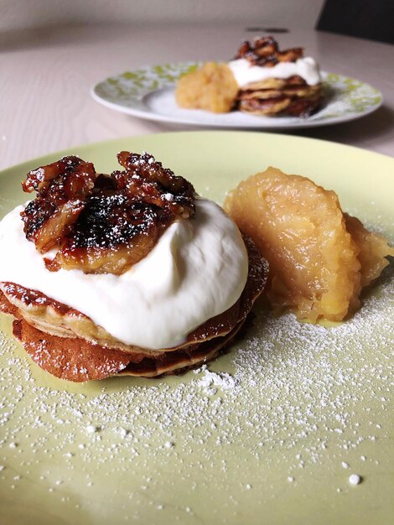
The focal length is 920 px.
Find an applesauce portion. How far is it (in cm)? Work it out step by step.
Position in the image: (208, 89)
Opposite edges: (175, 93), (237, 85)
Size in the image = √((237 − 175)² + (93 − 85)²) = 63 px
Physical size ≈ 5.7 cm
Distance = focal length × physical size / size in the image = 920 × 5.7 / 63 = 83.2 cm
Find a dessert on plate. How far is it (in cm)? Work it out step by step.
Position in the image: (256, 81)
Opposite edges: (177, 88), (319, 78)
Size in the image = √((319 − 177)² + (88 − 78)²) = 142 px
Physical size ≈ 12.9 cm
Distance = focal length × physical size / size in the image = 920 × 12.9 / 142 = 83.6 cm
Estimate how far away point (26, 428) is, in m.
0.512
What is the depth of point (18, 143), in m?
0.788
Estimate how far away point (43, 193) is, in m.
0.546
